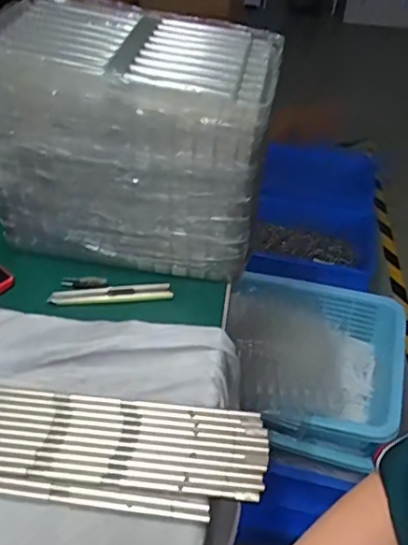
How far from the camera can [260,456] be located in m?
0.429

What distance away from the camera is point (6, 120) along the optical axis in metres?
0.490

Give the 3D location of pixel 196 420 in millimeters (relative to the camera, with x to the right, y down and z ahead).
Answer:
(-6, 125, 452)

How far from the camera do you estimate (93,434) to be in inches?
17.35

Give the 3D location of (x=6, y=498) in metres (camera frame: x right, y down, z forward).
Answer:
(-0.150, 0.172, 0.399)

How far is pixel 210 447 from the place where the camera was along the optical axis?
436 mm

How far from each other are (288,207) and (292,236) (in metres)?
0.100

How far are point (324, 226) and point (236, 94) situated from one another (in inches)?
43.86

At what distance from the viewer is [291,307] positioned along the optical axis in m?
0.957

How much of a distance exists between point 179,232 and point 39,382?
0.199 metres

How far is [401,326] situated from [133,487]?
2.084 ft

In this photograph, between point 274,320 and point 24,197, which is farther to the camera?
point 274,320

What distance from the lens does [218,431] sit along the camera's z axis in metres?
0.446

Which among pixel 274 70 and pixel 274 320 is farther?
pixel 274 320

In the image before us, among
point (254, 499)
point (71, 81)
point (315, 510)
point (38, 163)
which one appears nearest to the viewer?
point (254, 499)

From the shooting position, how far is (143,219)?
542 mm

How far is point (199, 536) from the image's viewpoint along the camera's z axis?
0.386 metres

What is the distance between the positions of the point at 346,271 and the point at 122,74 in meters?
1.068

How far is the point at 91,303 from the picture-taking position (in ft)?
1.809

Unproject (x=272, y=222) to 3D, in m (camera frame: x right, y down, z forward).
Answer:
(0.199, -0.148, 1.560)

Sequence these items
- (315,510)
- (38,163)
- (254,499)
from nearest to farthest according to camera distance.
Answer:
1. (254,499)
2. (38,163)
3. (315,510)

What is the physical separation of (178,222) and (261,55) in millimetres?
183

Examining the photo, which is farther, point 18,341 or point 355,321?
point 355,321
